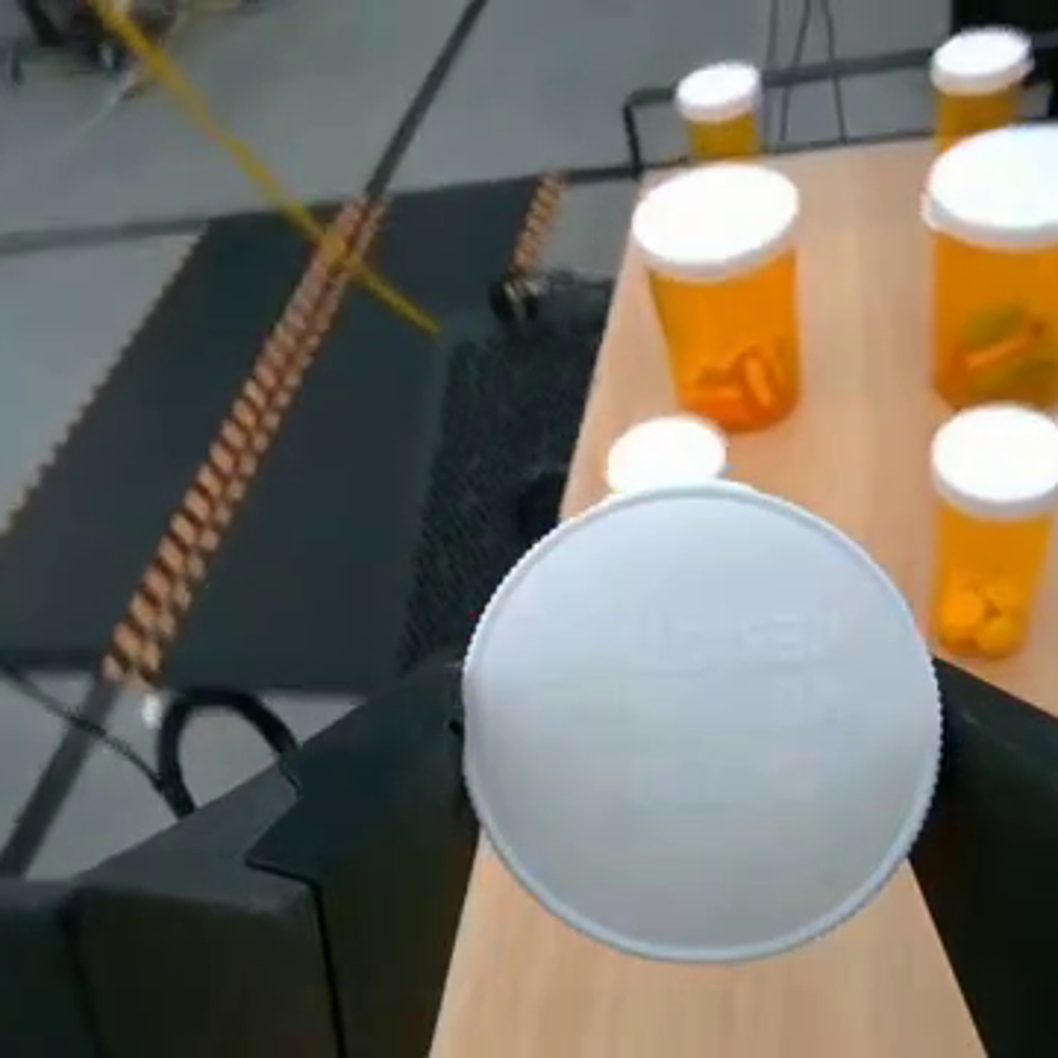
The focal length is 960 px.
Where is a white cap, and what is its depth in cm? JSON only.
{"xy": [697, 680], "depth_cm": 9.3}
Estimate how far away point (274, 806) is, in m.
0.070
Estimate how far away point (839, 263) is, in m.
0.329
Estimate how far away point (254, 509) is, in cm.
186.1
